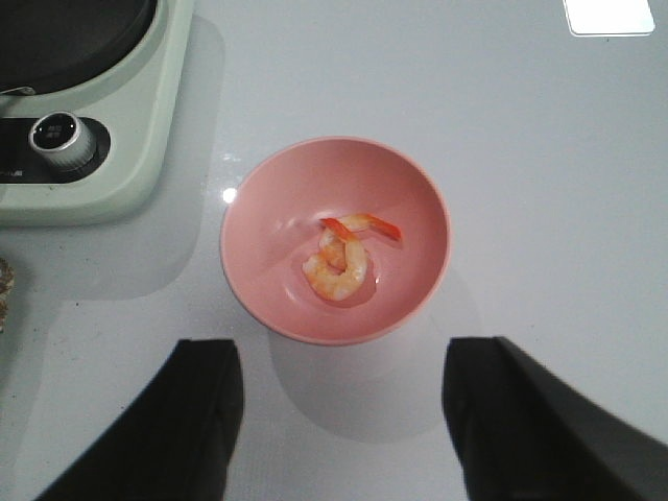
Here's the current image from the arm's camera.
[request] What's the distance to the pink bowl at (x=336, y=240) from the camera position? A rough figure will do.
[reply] 34 centimeters
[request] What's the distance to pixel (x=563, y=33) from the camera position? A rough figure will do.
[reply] 44 centimeters
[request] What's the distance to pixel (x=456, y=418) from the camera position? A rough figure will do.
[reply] 10 centimeters
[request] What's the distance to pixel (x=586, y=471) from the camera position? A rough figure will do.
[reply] 7 centimeters
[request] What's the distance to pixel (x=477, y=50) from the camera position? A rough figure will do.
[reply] 43 centimeters
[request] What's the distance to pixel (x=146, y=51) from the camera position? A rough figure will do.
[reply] 37 centimeters
